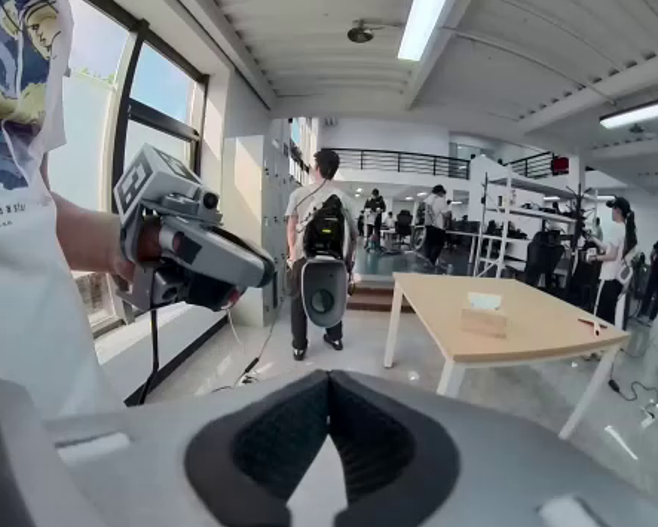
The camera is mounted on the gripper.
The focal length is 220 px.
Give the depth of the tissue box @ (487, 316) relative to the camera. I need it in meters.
Approximately 0.675 m.
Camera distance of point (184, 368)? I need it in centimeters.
Approximately 148.8 cm.
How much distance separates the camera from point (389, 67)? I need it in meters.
Approximately 2.021 m.
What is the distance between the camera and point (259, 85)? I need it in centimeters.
Approximately 222.5 cm.
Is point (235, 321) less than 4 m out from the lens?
Yes.
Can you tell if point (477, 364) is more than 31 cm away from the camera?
Yes.
